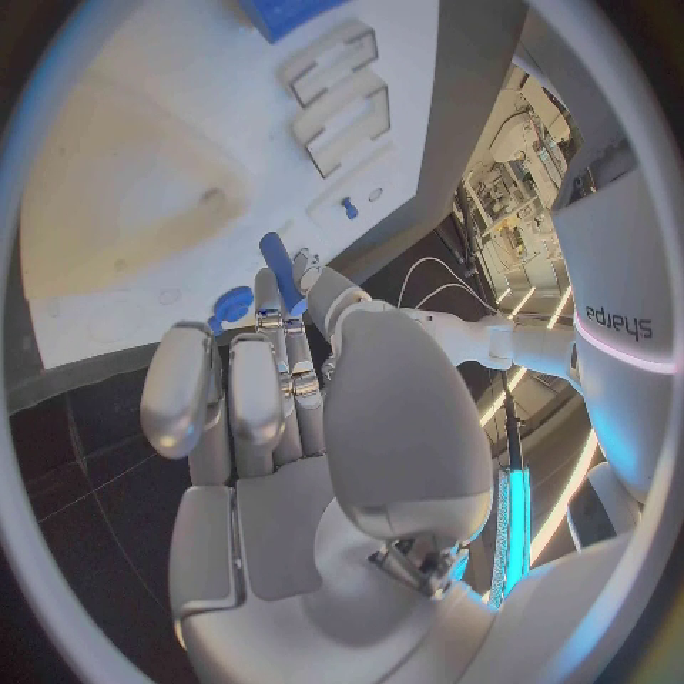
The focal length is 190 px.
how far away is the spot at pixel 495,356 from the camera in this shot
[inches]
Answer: 15.2 in
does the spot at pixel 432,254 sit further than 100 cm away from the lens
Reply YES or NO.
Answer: NO
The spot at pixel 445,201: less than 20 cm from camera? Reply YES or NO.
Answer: NO
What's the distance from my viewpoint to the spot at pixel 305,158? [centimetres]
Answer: 13.3 cm
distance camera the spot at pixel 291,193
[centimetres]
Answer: 15.9 cm
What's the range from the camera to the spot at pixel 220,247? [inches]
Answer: 6.3 in
